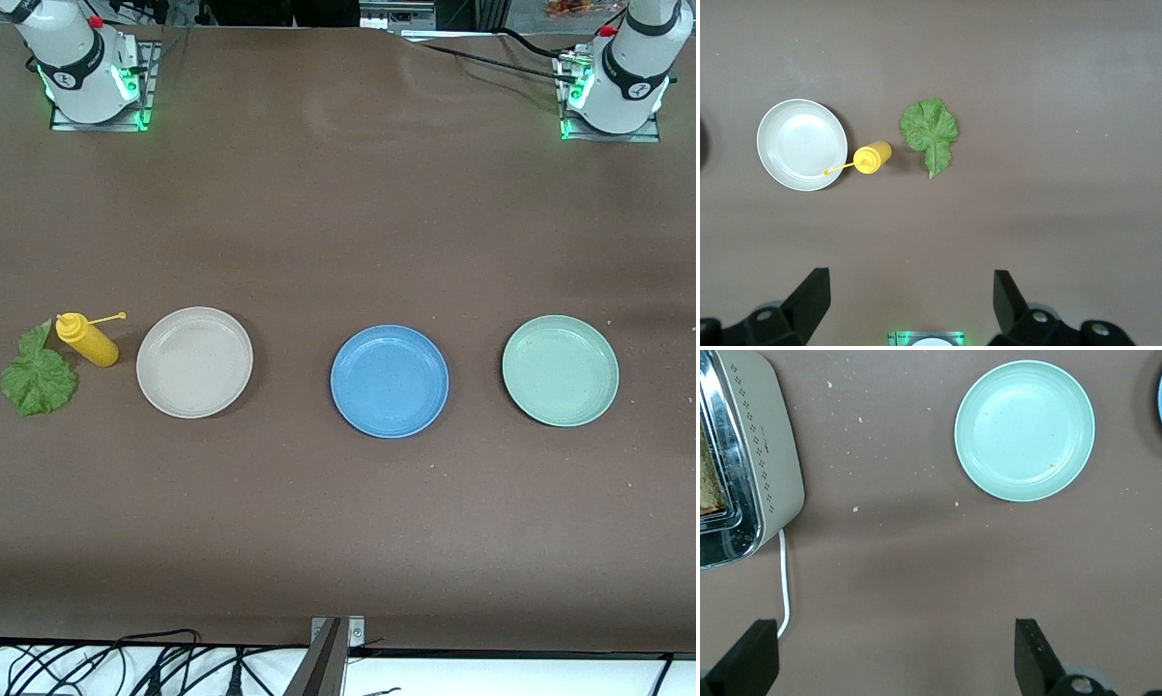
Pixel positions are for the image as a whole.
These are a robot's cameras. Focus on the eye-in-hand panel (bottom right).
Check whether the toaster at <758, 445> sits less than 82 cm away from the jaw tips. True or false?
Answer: True
